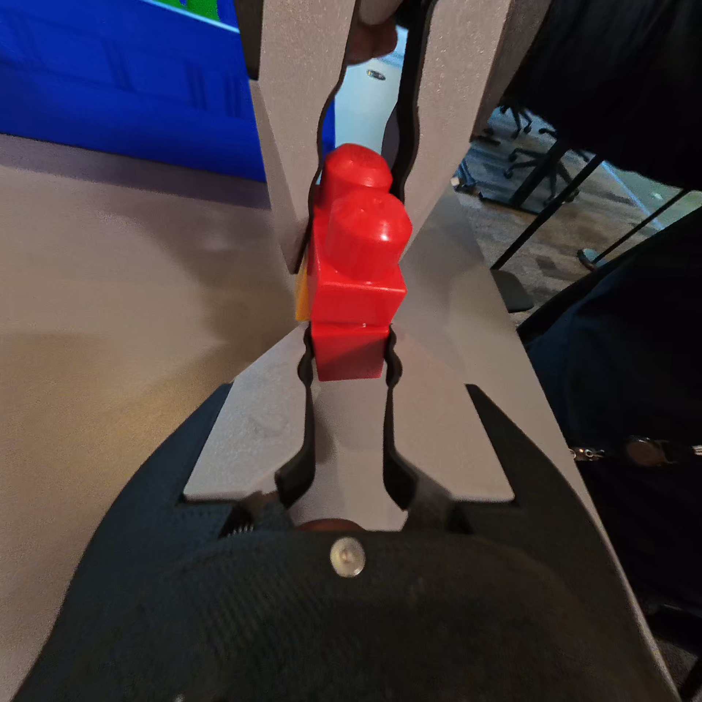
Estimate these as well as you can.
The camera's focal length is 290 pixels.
the surface at (544,649) camera distance: 4.1 cm
true distance the surface at (593,425) to the surface at (124,2): 49.1 cm
deeper of the surface at (124,2) and the surface at (593,425): the surface at (593,425)
the surface at (313,232) depth estimate: 10.8 cm
camera depth of the surface at (193,45): 18.6 cm
the surface at (108,615) ↔ the surface at (313,232) distance: 10.8 cm
the surface at (108,615) depth from viewpoint: 4.6 cm
